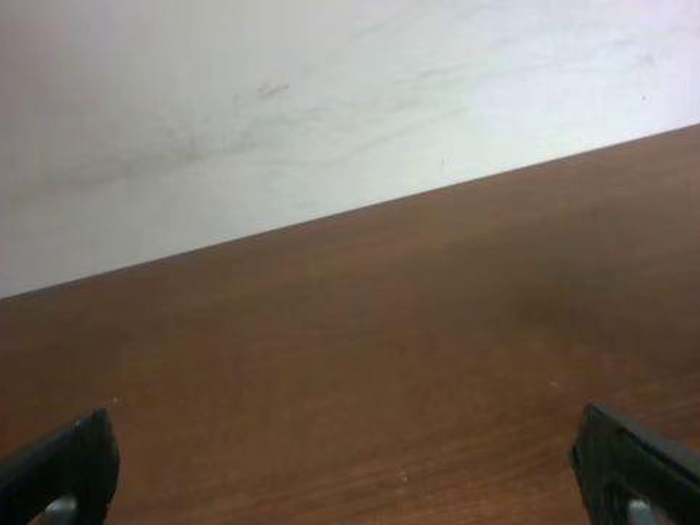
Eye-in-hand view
Estimate how far from the lens the surface at (209, 269) is. A rough figure will do.
Close to 59 cm.
How far is the surface at (576, 204) located from the surface at (314, 444)? A rough figure will do.
38 cm or so.
For the surface at (576, 204) and the surface at (314, 444), which is farther from the camera?
Probably the surface at (576, 204).
